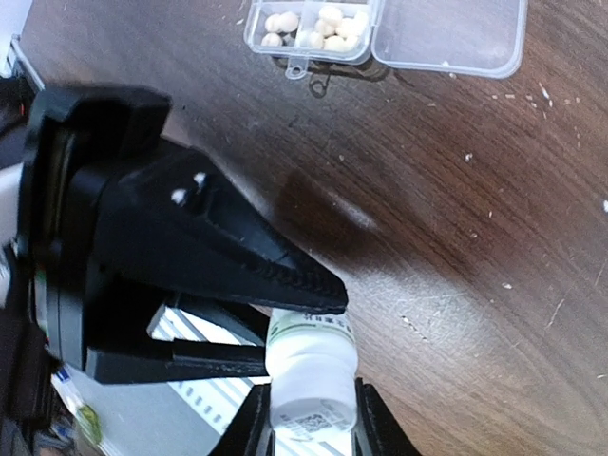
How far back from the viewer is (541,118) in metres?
0.11

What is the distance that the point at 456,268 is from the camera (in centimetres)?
14.3

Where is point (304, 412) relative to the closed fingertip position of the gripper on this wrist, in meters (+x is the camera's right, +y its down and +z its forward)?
(-0.003, -0.005, -0.016)

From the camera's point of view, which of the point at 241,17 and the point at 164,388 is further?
the point at 164,388

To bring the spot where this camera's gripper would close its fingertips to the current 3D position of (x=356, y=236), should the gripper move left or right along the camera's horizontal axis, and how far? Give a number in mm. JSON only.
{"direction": "right", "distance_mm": 23}

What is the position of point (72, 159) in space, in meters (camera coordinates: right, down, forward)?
(-0.057, -0.016, 0.063)

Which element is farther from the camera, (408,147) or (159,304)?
(408,147)

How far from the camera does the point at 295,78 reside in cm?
14.5

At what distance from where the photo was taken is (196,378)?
0.10 metres

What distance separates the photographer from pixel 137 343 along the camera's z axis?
87 mm

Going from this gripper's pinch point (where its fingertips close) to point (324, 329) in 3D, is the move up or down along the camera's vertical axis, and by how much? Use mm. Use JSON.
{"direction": "up", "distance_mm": 23}

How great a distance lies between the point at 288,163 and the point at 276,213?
2.8 centimetres

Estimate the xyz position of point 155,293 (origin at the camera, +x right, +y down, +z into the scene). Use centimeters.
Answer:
(-5.8, 2.6, 11.2)

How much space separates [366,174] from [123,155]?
4.32 inches

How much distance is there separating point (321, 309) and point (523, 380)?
0.13 meters

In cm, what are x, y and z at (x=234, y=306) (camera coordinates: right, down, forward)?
(-3.0, 3.3, 12.7)

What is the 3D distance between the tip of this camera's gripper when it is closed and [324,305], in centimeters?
3.1

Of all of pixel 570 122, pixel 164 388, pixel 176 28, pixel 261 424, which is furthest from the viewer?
pixel 164 388

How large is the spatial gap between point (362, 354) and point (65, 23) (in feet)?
1.50

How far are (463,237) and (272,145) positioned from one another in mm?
109

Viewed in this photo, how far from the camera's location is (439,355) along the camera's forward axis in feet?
0.50

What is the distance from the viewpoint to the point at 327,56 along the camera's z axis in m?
0.14

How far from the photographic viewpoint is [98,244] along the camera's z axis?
0.06 meters

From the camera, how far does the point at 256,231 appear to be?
0.375ft

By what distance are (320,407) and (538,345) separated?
0.13 m

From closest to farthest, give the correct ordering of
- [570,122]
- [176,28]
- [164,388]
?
[570,122] < [176,28] < [164,388]

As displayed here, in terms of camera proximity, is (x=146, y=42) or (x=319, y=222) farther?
(x=146, y=42)
